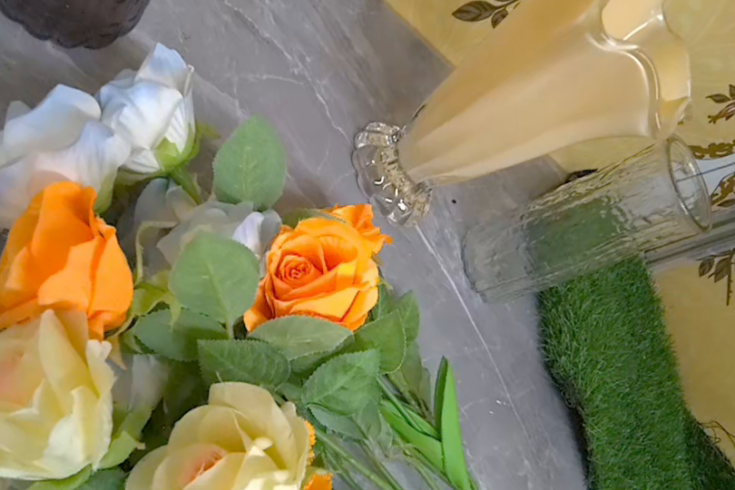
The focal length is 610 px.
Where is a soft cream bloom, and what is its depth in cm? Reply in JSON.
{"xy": [19, 416], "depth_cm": 22.1}
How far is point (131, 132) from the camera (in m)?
0.304
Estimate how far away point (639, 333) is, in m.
0.782
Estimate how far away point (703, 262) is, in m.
0.927
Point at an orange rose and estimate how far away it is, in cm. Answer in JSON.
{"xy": [62, 266], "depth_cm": 25.5}
